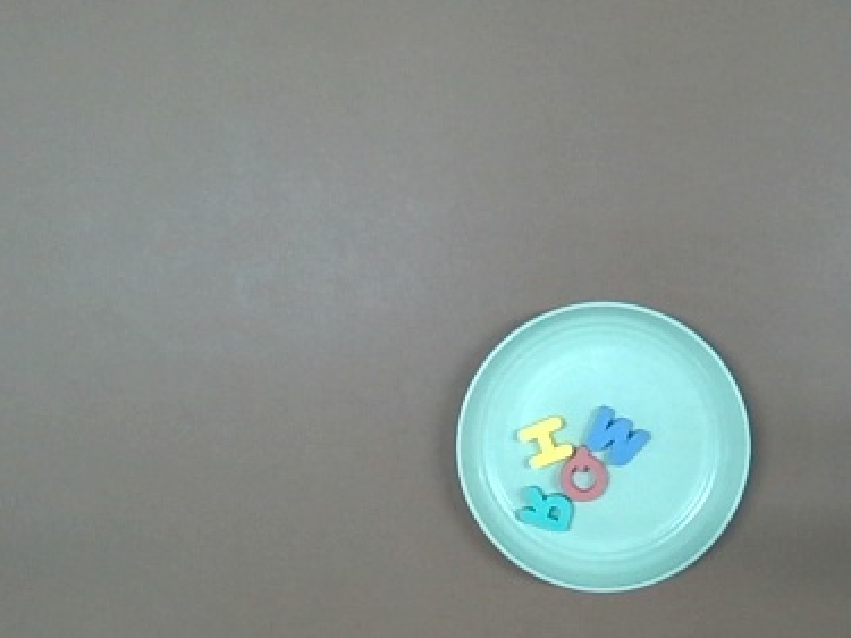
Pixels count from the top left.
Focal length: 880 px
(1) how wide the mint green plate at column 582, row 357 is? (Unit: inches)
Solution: 7.9
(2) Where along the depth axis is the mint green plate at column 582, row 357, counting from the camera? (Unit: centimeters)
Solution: 61.6
